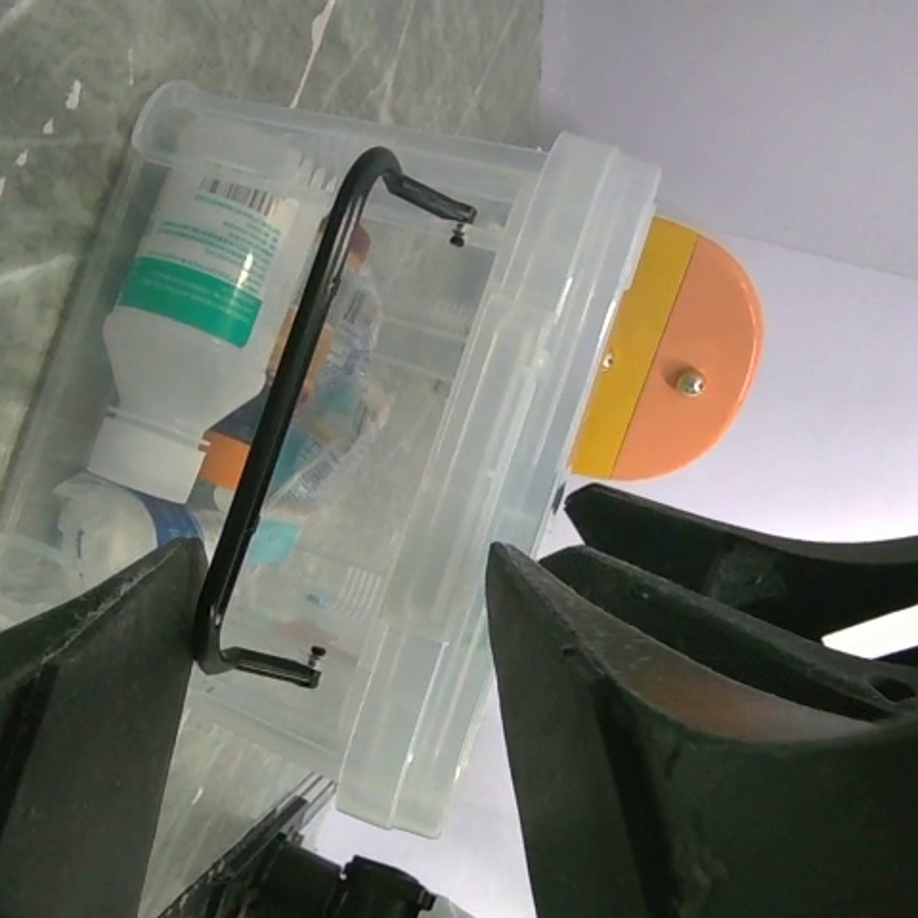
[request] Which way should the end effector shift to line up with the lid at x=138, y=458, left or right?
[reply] left
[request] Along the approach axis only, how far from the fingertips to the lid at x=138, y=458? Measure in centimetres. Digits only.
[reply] 4.7
